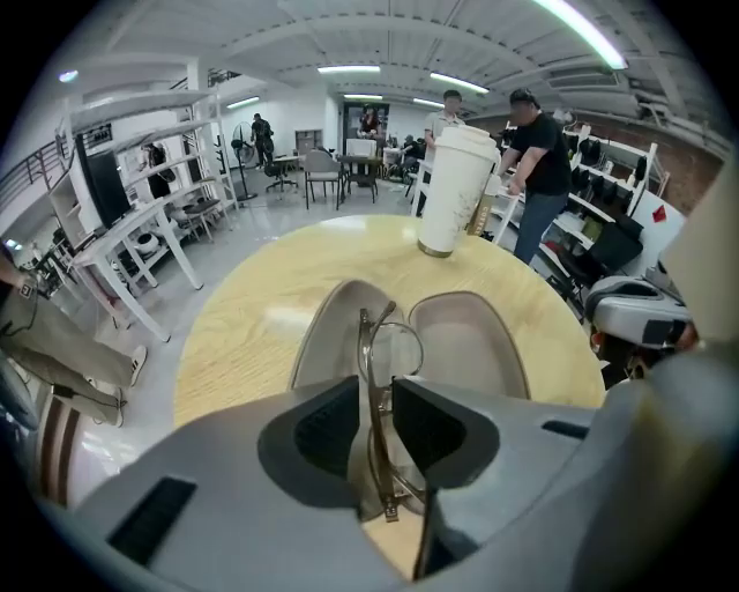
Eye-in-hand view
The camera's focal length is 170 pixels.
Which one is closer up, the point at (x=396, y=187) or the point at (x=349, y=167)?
The point at (x=349, y=167)
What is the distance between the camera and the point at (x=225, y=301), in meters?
0.18 m
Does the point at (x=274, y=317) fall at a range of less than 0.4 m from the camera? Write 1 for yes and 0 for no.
1
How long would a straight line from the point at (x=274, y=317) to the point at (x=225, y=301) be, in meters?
0.08 m
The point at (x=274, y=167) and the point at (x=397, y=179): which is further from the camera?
The point at (x=397, y=179)
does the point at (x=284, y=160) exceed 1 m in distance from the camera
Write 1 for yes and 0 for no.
1
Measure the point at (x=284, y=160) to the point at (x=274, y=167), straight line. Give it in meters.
0.37 m
